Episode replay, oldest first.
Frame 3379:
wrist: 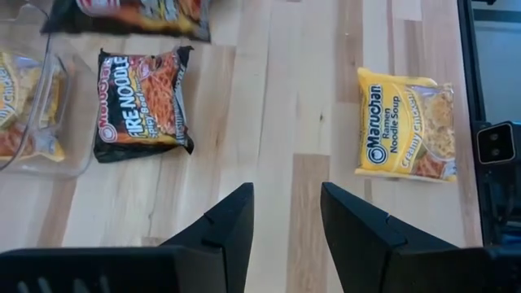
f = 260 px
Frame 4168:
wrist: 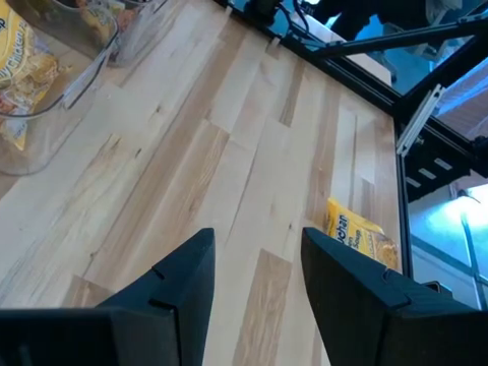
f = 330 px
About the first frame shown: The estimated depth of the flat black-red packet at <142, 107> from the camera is 302 millimetres.
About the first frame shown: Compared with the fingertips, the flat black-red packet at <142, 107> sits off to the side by 149 millimetres to the left.
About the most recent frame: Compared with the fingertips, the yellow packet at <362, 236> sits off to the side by 170 millimetres to the right.
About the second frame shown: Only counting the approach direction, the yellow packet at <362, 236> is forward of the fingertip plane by 296 millimetres.
